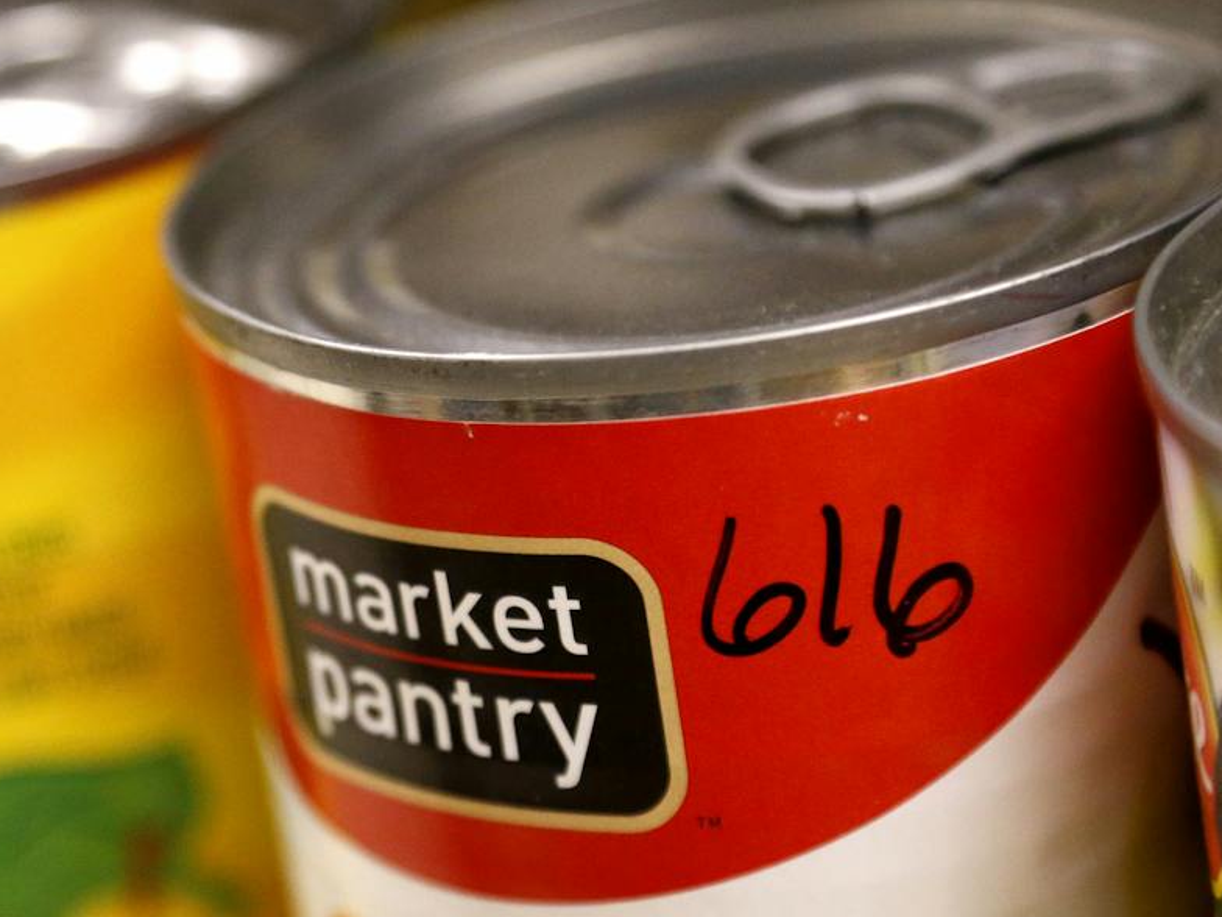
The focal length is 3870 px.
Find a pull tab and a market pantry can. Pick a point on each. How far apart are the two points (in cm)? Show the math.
Pull tab: pixel (971, 106), depth ≈ 26.7 cm
Market pantry can: pixel (745, 635), depth ≈ 23.8 cm
Gap in the image plane ≈ 4.0 cm
Depth gap = 26.7 - 23.8 = 2.9 cm
Straight-line distance = √(gap in the image plane² + depth gap²) = √(4.0² + 2.9²) = 4.9 cm
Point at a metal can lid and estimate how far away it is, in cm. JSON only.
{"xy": [736, 183], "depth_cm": 26.6}
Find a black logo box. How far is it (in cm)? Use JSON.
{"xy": [476, 665], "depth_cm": 24.5}
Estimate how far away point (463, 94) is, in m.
0.295
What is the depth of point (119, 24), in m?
0.330
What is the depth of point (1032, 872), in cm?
24.4
